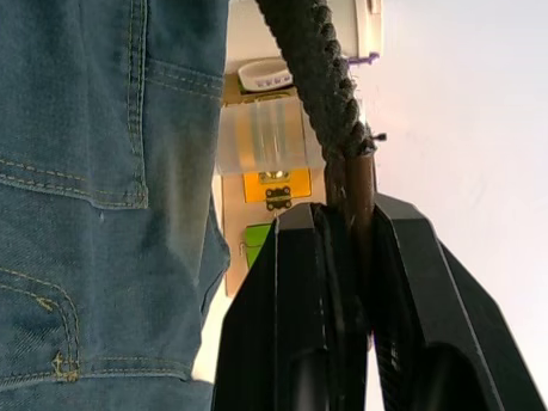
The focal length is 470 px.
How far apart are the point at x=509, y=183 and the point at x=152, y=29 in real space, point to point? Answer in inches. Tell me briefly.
Roughly 20.3 in in a straight line.
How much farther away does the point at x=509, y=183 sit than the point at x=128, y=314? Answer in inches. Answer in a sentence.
It's 13.5 in farther away.
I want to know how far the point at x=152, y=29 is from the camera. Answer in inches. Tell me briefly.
Somewhere near 12.1 in.
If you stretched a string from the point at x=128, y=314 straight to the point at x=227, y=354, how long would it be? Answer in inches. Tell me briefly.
Estimated: 9.4 in.
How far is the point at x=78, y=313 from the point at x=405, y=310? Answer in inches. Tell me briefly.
Somewhere around 8.3 in.
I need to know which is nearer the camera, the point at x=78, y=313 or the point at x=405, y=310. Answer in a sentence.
That would be the point at x=405, y=310.
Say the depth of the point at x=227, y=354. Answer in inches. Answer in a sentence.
I'd say 2.4 in.
